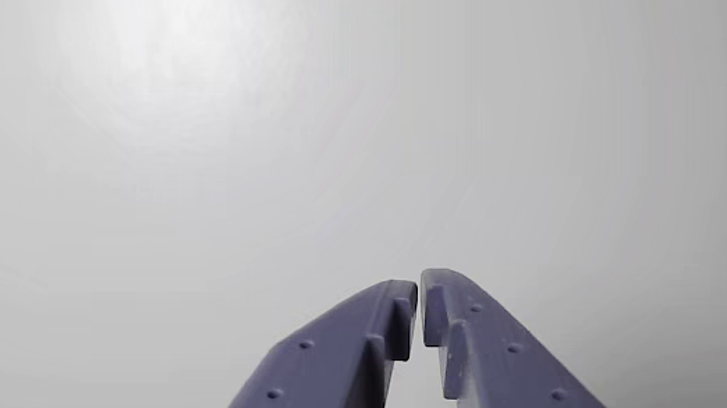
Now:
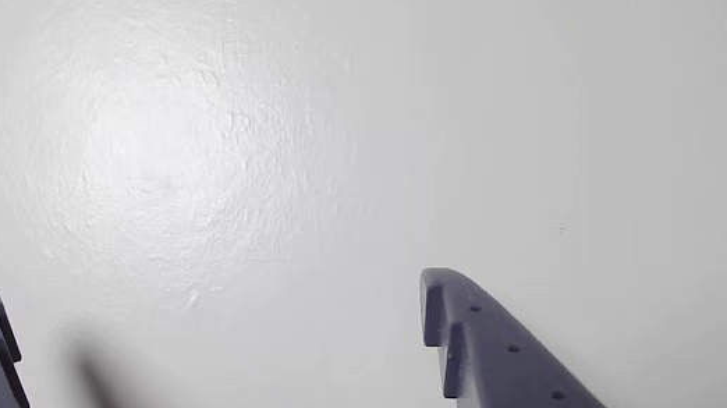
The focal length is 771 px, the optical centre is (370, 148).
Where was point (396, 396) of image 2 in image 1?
[380, 233]
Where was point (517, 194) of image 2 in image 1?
[447, 123]
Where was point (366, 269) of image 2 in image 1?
[364, 164]
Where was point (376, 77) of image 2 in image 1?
[370, 56]
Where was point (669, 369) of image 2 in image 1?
[533, 226]
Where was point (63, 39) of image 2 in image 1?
[183, 32]
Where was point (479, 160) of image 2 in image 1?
[426, 104]
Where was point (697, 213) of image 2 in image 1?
[553, 137]
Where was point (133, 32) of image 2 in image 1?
[227, 29]
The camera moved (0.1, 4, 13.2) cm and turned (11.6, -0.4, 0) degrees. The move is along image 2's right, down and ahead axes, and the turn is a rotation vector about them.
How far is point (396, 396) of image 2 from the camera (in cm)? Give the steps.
In image 1: (380, 233)
Lens distortion: too large to triangulate
Depth by eye ≈ 14.7 cm
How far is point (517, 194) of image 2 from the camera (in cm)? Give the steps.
In image 1: (447, 123)
Lens distortion: small
Corrected for the turn = (447, 123) rotated by (-11.6, 0.4, 0) degrees = (454, 280)
Disparity in y = 280 − 194 = 86 px
Pixels from centre = 280 − 148 = 132 px
Depth = (focal length × move down − pixels from centre × move ahead) ÷ disparity = (771 × 4 − 132 × 13.2) ÷ 86 = (3084 − 1742.4) ÷ 86 = 1341.6 ÷ 86 = 15.6 cm
